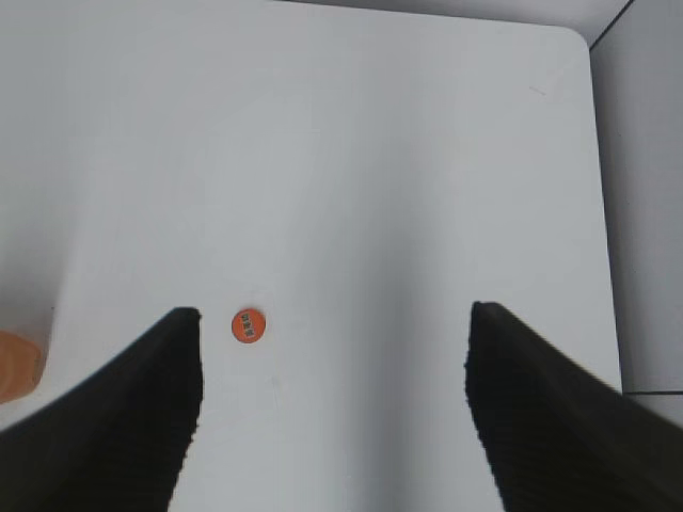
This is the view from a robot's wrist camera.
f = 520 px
1. What distance along the pointing axis separates the jaws from the bottle?
0.24 meters
2. In the wrist cam view, is the bottle up or down from where the gripper points, and by how much?
down: 0.20 meters
3. Looking down from my wrist, is the bottle off to my left?
yes
